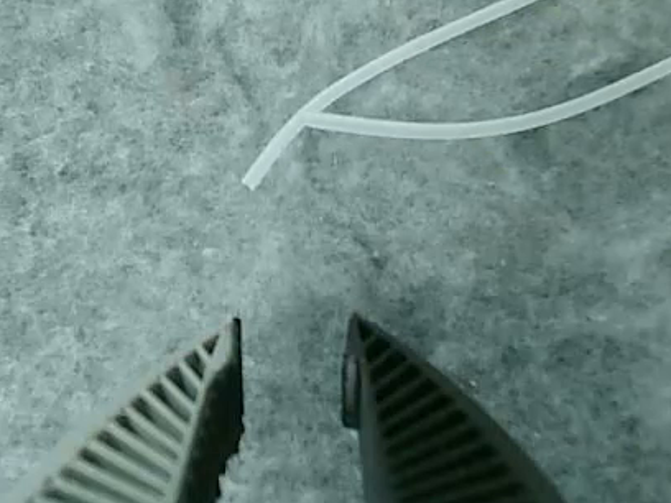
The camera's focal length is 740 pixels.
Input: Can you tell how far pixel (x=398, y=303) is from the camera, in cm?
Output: 14.7
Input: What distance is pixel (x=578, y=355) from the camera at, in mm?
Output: 143
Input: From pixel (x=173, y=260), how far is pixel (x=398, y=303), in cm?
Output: 4.7
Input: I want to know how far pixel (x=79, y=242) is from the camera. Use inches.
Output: 6.1
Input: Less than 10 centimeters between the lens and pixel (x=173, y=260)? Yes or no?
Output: No.
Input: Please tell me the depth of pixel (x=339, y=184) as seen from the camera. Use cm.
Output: 15.2
